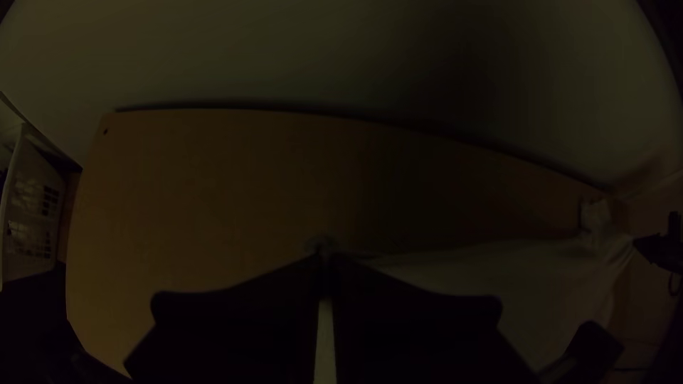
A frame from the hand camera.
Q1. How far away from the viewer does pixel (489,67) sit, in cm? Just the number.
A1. 16.1

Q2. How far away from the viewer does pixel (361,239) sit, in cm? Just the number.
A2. 19.7

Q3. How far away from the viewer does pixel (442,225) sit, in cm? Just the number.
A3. 20.6

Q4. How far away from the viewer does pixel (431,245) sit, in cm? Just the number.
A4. 20.0

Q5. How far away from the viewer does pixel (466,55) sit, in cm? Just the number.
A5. 15.8

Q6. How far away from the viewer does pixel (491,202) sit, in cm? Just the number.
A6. 21.9

